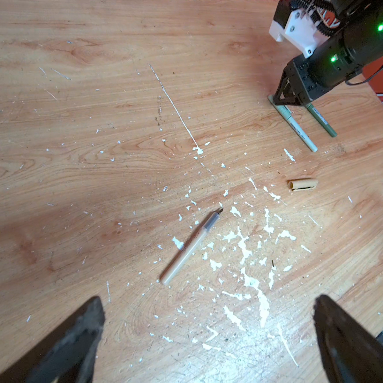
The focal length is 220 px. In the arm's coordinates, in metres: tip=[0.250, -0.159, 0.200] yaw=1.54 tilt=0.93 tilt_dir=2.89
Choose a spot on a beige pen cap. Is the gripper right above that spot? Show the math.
Beige pen cap: pixel (302, 184)
Spot straight below the gripper: (160, 297)
Error right in the image ≈ 0.226 m
Error up in the image ≈ 0.160 m
Image right, in the arm's axes = (cos(yaw), sin(yaw)) = (cos(1.54), sin(1.54)) = (0.031, 1.000)
Image up, in the arm's axes = (-sin(yaw), cos(yaw)) = (-1.000, 0.031)
Move = error right * image right + error up * image up = 0.226 * (0.031, 1.000) + 0.160 * (-1.000, 0.031) = (-0.153, 0.231) m
Target = tip + move = (0.250, -0.159) + (-0.153, 0.231) = (0.097, 0.072) m
Distance to move = sqrt((-0.153)^2 + 0.231^2) = 0.277 m
Lined up (within 0.02 m)? 0.277 >= 0.02, so no
